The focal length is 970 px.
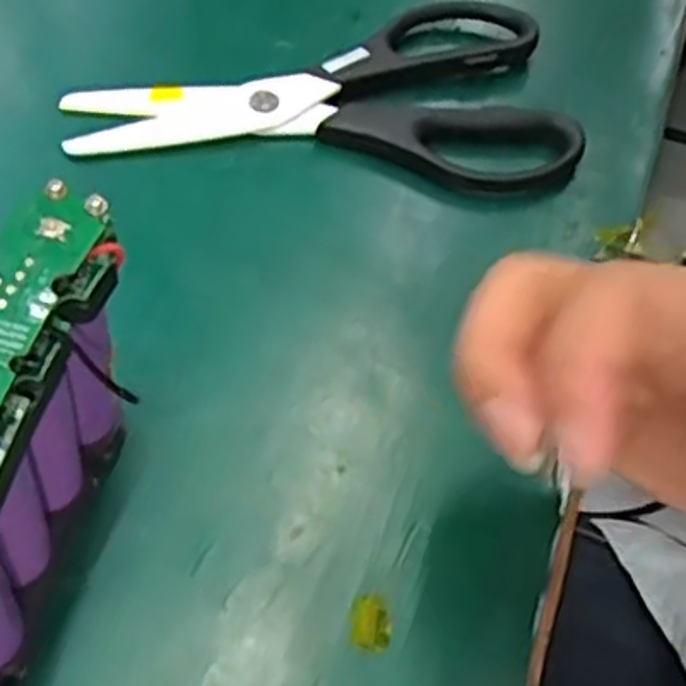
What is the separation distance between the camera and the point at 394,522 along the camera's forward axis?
278 millimetres

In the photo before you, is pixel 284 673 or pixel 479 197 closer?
pixel 284 673

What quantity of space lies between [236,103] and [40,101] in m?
0.07

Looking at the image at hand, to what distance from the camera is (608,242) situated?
0.35 metres

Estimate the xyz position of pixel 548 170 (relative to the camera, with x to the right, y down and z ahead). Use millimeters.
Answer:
(75, -64, 358)

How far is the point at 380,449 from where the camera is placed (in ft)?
0.95

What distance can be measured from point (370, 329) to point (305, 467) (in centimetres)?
5.5

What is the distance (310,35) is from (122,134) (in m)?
0.10

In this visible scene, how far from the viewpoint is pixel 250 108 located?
0.36 m

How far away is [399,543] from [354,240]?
0.362ft

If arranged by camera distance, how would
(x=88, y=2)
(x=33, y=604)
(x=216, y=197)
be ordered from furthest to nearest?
(x=88, y=2)
(x=216, y=197)
(x=33, y=604)

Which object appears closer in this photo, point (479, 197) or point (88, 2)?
point (479, 197)

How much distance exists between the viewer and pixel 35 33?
1.240 ft

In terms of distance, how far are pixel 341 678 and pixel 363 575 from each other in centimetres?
2.9

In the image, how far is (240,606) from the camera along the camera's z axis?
25.8cm

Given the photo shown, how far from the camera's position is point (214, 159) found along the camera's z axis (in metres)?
0.35

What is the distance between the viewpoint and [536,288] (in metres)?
0.21

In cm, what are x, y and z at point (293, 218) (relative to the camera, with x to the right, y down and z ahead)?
(-1.8, -4.4, 33.9)

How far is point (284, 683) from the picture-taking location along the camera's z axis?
24.9 cm

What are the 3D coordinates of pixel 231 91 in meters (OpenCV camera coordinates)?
(-0.042, -0.095, 0.361)

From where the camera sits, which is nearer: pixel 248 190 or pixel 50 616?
pixel 50 616

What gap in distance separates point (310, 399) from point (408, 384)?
0.105ft

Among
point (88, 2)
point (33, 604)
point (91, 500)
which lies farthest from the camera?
point (88, 2)
